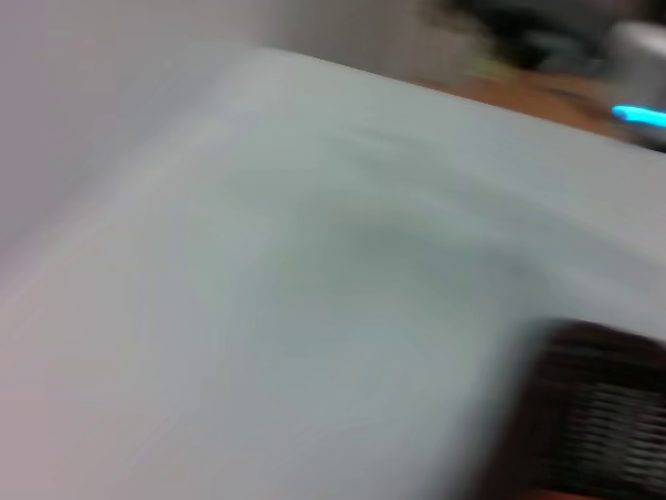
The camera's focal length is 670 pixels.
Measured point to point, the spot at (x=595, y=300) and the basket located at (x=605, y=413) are 14 centimetres apart.
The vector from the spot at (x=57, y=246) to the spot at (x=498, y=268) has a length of 41 centimetres.
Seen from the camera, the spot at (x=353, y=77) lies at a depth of 91 centimetres.
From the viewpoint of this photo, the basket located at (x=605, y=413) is 50 centimetres away.
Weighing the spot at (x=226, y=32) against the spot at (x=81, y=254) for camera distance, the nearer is the spot at (x=81, y=254).
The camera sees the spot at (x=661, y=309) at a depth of 61 centimetres.
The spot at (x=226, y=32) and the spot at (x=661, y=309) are 57 centimetres apart.
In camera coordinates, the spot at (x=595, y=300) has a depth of 62 centimetres.
